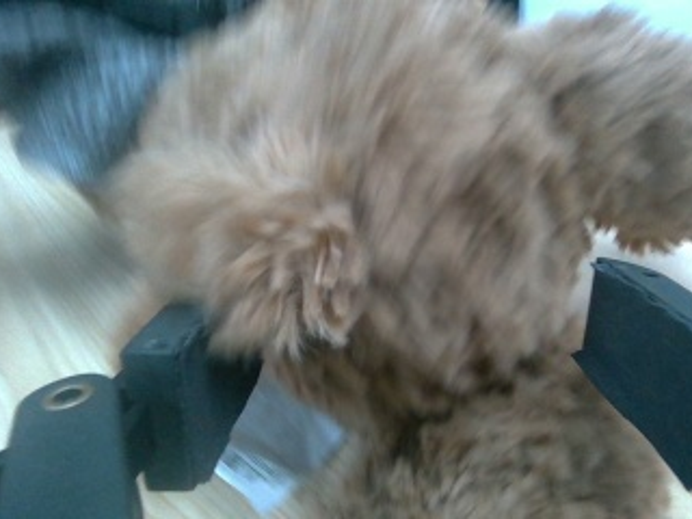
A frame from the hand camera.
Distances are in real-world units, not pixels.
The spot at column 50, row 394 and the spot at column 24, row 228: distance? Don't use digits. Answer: Thirty centimetres
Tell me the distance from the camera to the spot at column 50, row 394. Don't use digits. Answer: Seven centimetres
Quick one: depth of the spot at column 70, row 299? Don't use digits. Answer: Twenty-five centimetres
